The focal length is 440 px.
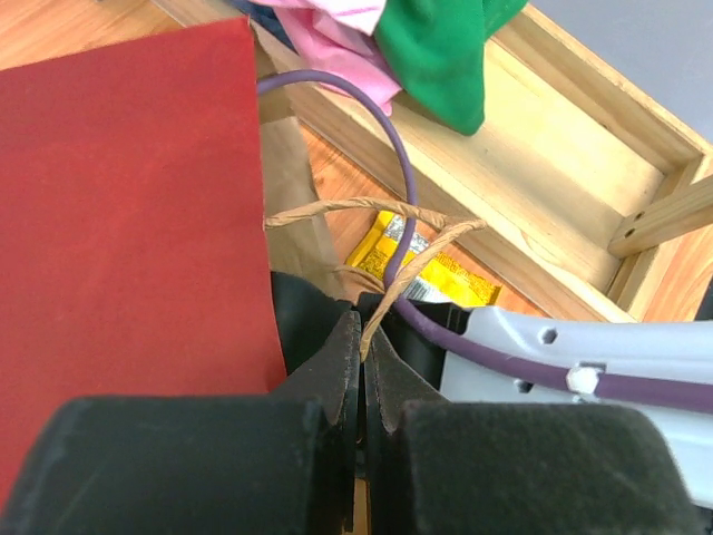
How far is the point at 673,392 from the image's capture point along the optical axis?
11.1 centimetres

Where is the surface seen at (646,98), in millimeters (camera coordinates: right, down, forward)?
(282, -172, 428)

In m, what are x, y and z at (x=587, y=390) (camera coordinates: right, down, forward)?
(0.065, 0.035, 0.126)

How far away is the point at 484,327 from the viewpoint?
0.542ft

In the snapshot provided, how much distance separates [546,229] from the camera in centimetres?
41.7

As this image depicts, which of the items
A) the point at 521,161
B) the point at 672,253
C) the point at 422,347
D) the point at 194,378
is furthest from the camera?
the point at 521,161

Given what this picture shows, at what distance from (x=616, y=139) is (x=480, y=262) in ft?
0.735

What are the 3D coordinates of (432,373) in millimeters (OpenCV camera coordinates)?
(28, 41, 175)

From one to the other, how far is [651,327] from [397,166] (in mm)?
268

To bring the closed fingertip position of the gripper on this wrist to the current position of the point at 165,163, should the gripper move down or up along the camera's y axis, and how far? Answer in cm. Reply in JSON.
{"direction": "up", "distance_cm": 6.7}

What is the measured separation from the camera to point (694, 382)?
0.110 metres

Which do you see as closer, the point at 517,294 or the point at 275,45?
the point at 275,45

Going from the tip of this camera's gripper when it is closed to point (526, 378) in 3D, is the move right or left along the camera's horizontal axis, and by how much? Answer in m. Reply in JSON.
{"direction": "right", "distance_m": 0.054}

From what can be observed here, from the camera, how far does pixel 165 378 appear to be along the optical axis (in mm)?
142

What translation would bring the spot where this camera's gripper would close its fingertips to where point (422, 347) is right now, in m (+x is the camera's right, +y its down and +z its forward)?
(0.025, 0.013, 0.031)

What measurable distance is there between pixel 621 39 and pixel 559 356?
44.5 cm

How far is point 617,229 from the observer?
433 mm

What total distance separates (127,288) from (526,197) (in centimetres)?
36.5

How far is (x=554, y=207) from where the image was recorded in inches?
16.76

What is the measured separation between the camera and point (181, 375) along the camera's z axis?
0.140 metres

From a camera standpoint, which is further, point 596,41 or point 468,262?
point 596,41

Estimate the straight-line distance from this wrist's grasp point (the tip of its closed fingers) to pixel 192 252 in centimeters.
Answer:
6.8

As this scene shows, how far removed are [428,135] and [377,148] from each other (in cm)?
7.9

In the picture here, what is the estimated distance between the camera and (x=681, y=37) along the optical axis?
16.16 inches

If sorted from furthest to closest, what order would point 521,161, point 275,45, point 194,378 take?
point 521,161, point 275,45, point 194,378

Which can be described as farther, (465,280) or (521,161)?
(521,161)

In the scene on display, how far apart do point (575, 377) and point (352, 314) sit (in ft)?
0.231
